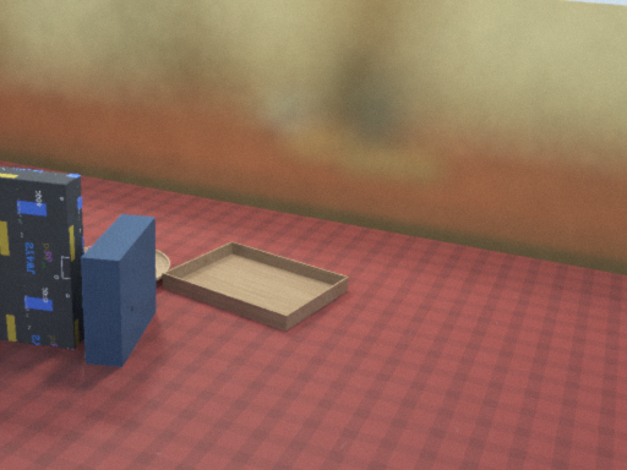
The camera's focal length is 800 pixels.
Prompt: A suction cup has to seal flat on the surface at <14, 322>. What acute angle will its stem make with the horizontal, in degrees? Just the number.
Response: 0

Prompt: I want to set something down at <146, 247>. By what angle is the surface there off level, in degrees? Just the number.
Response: 90

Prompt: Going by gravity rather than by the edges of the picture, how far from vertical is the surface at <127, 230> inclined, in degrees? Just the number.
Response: 90

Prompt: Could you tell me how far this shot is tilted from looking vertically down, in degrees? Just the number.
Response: 69

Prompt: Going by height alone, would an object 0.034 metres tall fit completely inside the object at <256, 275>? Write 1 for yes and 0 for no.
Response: 0

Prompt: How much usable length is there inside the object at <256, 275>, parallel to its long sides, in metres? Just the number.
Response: 0.187

